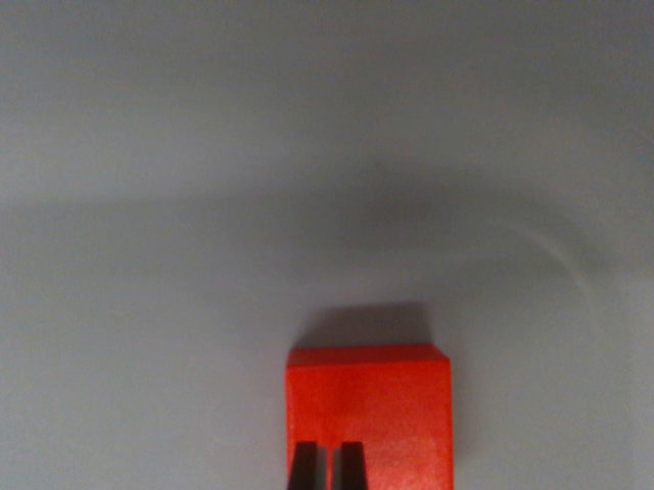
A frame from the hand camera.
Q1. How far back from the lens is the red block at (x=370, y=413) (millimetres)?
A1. approx. 169 mm

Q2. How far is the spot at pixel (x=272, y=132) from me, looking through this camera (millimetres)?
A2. approx. 183 mm

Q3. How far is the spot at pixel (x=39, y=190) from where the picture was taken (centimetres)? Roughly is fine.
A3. approx. 18 cm

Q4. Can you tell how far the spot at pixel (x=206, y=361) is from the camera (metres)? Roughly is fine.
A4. approx. 0.19 m

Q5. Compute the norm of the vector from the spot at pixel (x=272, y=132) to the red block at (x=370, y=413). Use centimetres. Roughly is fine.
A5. approx. 9 cm

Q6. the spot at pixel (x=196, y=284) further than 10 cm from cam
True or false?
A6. true

